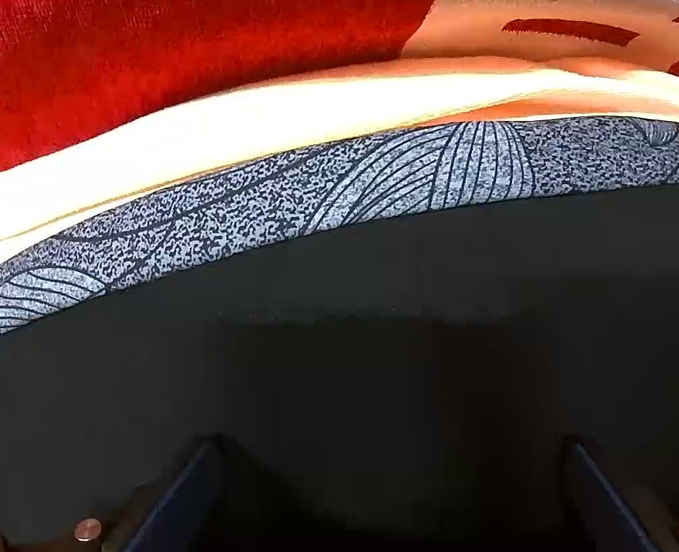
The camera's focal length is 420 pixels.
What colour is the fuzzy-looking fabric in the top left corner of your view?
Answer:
The fuzzy-looking fabric in the top left corner is red.
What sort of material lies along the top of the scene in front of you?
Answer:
Layers of fabric in different colours and patterns lie along the top of the scene.
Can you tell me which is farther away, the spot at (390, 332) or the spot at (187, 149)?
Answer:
the spot at (187, 149)
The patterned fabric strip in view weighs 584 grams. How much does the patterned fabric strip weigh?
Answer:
The patterned fabric strip weighs 584 grams.
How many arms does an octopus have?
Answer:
An octopus has eight arms.
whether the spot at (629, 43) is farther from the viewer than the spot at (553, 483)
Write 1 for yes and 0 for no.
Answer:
1
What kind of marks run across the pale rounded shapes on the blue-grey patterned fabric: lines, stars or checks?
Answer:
Lines
